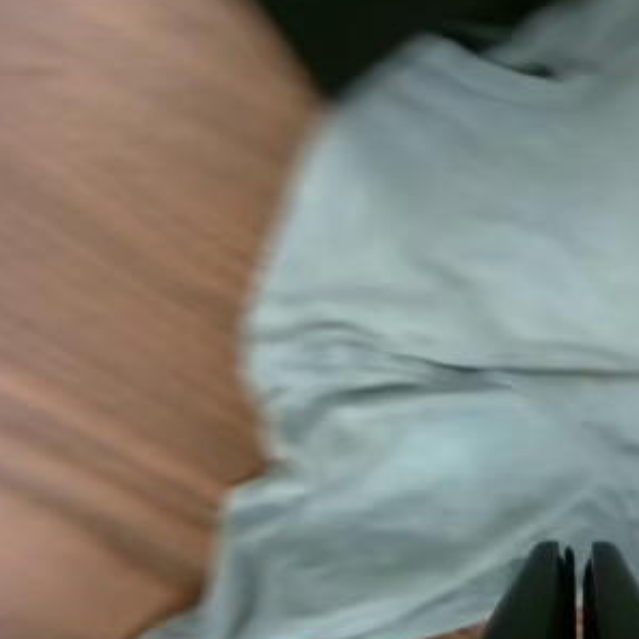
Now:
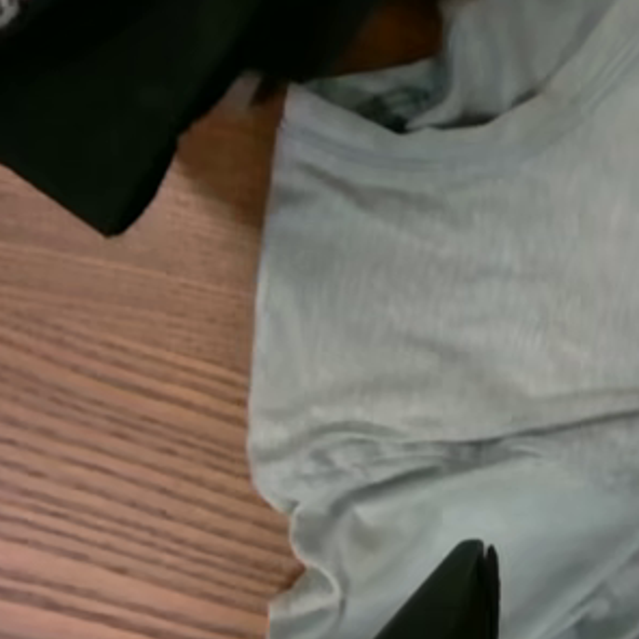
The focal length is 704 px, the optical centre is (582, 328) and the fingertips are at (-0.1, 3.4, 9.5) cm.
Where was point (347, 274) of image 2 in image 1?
[387, 182]
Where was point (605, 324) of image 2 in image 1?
[596, 288]
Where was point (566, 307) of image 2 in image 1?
[567, 264]
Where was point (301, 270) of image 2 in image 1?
[347, 169]
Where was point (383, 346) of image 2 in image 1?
[399, 259]
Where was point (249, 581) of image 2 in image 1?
[217, 452]
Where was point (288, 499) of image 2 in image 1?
[278, 384]
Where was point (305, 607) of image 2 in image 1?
[268, 498]
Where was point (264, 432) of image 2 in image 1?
[269, 314]
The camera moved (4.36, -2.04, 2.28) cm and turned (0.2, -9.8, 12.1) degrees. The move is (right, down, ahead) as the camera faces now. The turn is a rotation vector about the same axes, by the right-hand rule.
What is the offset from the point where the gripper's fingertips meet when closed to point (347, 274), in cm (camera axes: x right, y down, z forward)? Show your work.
In image 1: (387, 182)
Lens distortion: small
Corrected for the turn = (387, 182) rotated by (-0.2, 9.8, -12.1) degrees = (486, 220)
Parallax in x = 486 - 347 = 139 px
Pixels from centre = 486 - 582 = -96 px
Depth = (focal length · move right - pixels from centre · move ahead) / parallax = (704 · 4.36 - (-96) · 2.28) / 139 = (3069.44 - (-218.88)) / 139 = 3288.32 / 139 = 23.7 cm
Right of the camera = (x - centre x) · depth / focal length = (347 - 582) · 23.7 / 704 = -7.9 cm
Down from the camera = (y - centre y) · depth / focal length = (274 - 328) · 23.7 / 704 = -1.8 cm
From the fingertips = (right, down, depth) - fingertips = (-7.9, -1.8, 23.7) - (-0.1, 3.4, 9.5) = (-7.8, -5.2, 14.2) cm
Between the fingers? no
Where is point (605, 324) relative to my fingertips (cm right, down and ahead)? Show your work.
In image 1: (596, 288)
Lens distortion: small
Corrected for the turn = (596, 288) rotated by (-0.2, 9.8, -12.1) degrees = (708, 275)
Parallax in x = 708 - 605 = 103 px
Pixels from centre = 708 - 582 = 126 px
Depth = (focal length · move right - pixels from centre · move ahead) / parallax = (704 · 4.36 - 126 · 2.28) / 103 = (3069.44 - 287.28) / 103 = 2782.16 / 103 = 27.0 cm
Right of the camera = (x - centre x) · depth / focal length = (605 - 582) · 27.0 / 704 = 0.9 cm
Down from the camera = (y - centre y) · depth / focal length = (324 - 328) · 27.0 / 704 = -0.2 cm
From the fingertips = (right, down, depth) - fingertips = (0.9, -0.2, 27.0) - (-0.1, 3.4, 9.5) = (1.0, -3.6, 17.5) cm
Between the fingers? no
